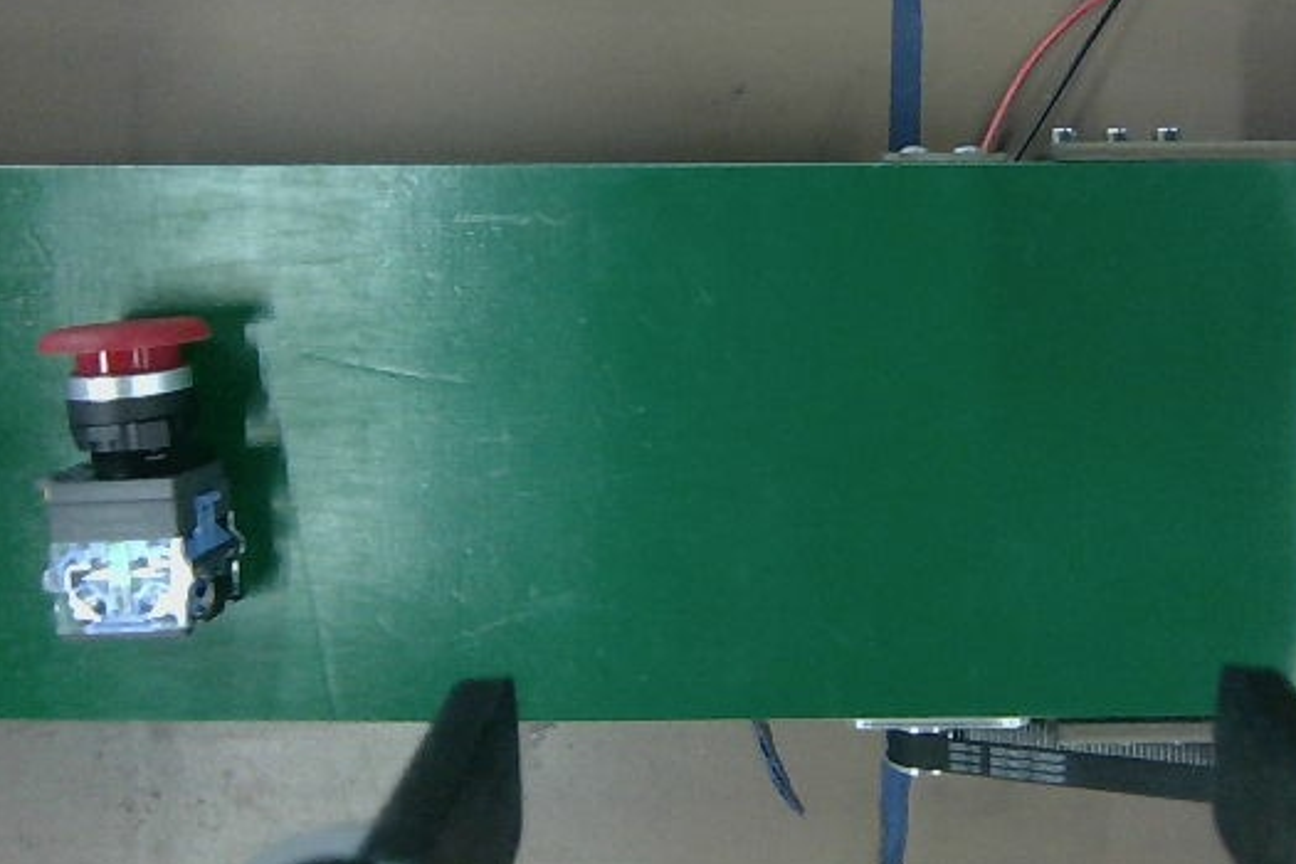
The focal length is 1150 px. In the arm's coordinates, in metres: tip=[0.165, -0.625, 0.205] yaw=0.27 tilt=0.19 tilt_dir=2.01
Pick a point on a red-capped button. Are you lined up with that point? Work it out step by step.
Red-capped button: at (132, 346)
Spot straight below the gripper: (841, 543)
Gap right in the image ≈ -0.182 m
Gap up in the image ≈ 0.057 m
Image right, in the arm's axes = (cos(yaw), sin(yaw)) = (cos(0.27), sin(0.27)) = (0.964, 0.267)
Image up, in the arm's axes = (-sin(yaw), cos(yaw)) = (-0.267, 0.964)
Move = gap right × image right + gap up × image up = -0.182 × (0.964, 0.267) + 0.057 × (-0.267, 0.964) = (-0.191, 0.006) m
New position = tip + move = (0.165, -0.625) + (-0.191, 0.006) = (-0.026, -0.619) m
Distance to move = √((-0.191)² + 0.006²) = 0.191 m
Lined up (within 0.02 m)? 0.191 ≥ 0.02, so no
